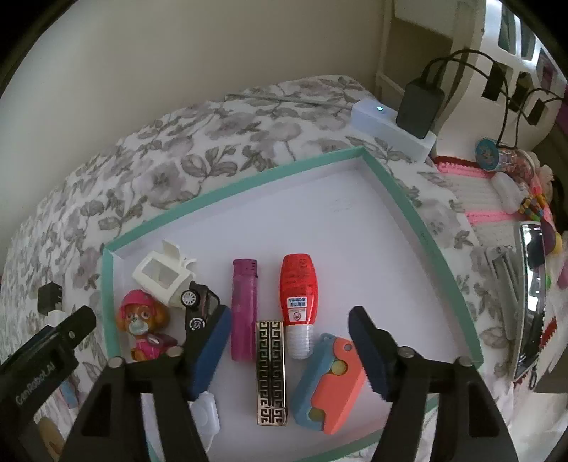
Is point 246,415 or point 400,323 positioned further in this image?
point 400,323

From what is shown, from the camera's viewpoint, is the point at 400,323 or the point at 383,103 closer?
the point at 400,323

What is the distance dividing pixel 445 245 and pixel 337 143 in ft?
0.557

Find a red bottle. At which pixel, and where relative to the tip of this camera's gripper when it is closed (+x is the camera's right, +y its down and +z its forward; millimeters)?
[298, 295], offset (6, -5, 20)

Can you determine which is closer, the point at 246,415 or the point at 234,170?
the point at 246,415

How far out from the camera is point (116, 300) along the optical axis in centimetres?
16.6

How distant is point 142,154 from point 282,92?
0.835ft

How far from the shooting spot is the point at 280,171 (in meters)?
0.191

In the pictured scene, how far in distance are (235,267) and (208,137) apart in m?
0.207

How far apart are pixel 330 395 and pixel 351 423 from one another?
44 millimetres

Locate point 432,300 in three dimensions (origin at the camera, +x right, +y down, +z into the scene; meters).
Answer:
(0.125, 0.044, 0.157)

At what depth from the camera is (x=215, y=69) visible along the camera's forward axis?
0.293 meters

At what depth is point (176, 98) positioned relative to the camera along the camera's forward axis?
31.4 cm

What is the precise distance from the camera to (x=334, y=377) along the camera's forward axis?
0.123 meters

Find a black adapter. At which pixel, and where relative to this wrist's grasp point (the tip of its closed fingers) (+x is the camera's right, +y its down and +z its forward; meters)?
(420,103), offset (0.141, -0.194, 0.034)

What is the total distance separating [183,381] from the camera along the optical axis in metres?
0.061

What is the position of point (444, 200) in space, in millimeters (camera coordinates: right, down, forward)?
(179, -58, 199)

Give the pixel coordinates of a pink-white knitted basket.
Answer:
(486, 199)

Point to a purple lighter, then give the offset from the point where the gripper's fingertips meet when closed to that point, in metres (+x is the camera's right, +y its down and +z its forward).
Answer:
(244, 306), offset (-0.033, 0.005, 0.028)

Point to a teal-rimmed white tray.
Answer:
(249,185)

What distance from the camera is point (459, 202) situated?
199 millimetres

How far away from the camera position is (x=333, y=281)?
171 mm

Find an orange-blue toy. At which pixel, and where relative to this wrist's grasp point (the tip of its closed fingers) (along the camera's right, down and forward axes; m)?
(331, 386), offset (0.027, 0.052, -0.008)
